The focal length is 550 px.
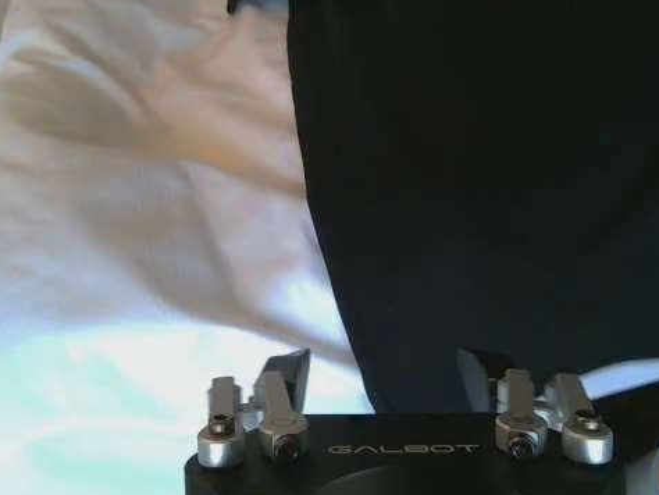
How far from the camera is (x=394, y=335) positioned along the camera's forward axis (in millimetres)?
279

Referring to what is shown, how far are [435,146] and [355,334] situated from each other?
0.12 metres

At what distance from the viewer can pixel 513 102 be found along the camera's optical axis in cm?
33.5

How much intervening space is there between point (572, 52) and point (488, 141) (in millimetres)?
99

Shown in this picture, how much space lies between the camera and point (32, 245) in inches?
11.04

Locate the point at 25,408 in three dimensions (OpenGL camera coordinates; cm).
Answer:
(-14.2, -7.5, -26.3)

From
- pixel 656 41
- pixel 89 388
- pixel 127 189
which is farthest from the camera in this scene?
pixel 656 41

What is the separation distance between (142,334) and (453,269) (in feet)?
0.53

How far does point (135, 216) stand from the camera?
30.2 cm

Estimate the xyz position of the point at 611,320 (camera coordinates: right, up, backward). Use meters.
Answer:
(0.151, -0.039, -0.286)

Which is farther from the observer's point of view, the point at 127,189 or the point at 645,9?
the point at 645,9

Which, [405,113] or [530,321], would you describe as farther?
[405,113]

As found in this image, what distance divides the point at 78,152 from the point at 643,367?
0.34 metres

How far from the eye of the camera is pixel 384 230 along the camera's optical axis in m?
0.30

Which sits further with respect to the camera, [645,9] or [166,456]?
[645,9]

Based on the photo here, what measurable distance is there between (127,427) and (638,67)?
366mm

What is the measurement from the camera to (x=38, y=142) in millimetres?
323

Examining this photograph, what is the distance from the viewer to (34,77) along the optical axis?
1.279 feet

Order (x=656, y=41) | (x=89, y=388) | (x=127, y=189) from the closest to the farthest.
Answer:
(x=89, y=388) → (x=127, y=189) → (x=656, y=41)

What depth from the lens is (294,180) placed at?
335 millimetres

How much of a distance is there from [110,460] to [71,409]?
0.107 ft

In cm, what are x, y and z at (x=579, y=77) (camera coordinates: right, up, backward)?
(16.0, 10.9, -34.0)

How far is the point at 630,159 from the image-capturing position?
308mm
